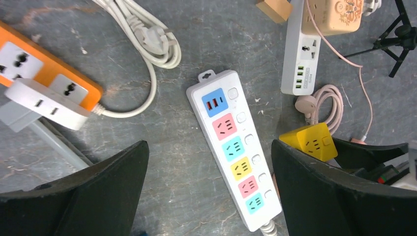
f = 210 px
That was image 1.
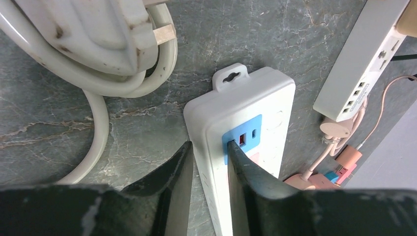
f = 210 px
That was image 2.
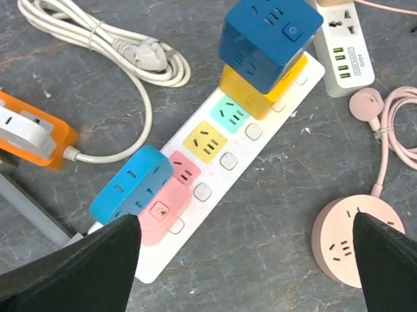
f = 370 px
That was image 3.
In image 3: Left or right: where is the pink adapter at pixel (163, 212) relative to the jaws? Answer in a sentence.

The pink adapter at pixel (163, 212) lies to the gripper's left.

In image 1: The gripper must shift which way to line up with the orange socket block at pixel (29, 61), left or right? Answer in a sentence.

Compared with the jaws, the orange socket block at pixel (29, 61) is off to the left.

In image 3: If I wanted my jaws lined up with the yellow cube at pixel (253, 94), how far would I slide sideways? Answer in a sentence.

The left/right displacement of the yellow cube at pixel (253, 94) relative to the tool tip is 0.7 cm right.

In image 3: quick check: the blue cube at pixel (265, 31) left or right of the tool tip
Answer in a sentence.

Relative to my fingers, the blue cube at pixel (265, 31) is on my right.

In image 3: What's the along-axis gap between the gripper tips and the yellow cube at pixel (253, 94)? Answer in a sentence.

The approach-axis offset between the TCP and the yellow cube at pixel (253, 94) is 20.0 cm.

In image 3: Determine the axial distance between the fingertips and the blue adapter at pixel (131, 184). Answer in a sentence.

Moving straight along its axis, the tool tip reaches the level of the blue adapter at pixel (131, 184) after 7.4 cm.

